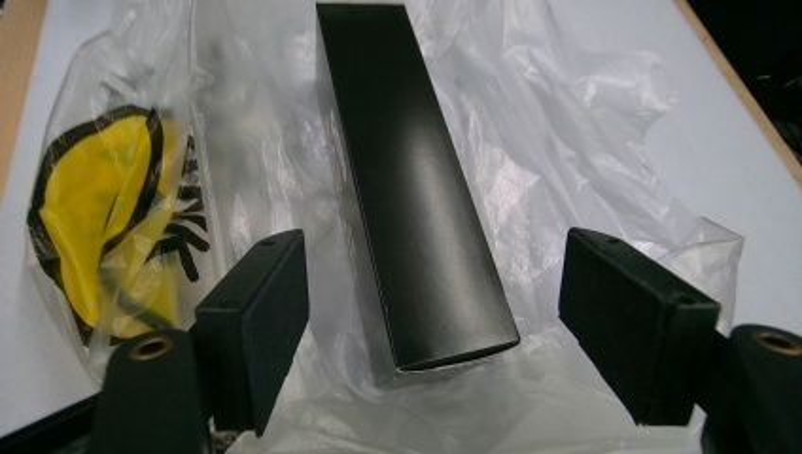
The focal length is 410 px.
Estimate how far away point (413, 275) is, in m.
0.15
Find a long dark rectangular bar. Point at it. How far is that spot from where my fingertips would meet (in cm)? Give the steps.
Where the fingertips would meet: at (432, 258), depth ~ 11.2 cm
Long dark rectangular bar: at (449, 322), depth ~ 14.7 cm
Ahead = object depth - fingertip depth = 14.7 - 11.2 = 3.5 cm
Right of the fingertips ~ 0.9 cm
Down from the fingertips ~ 2.6 cm
Straight-line distance = sqrt(ahead**2 + right**2 + down**2) = sqrt(3.5**2 + 0.9**2 + 2.6**2) = 4.5 cm
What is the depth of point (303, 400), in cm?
17.5
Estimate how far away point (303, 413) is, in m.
0.17
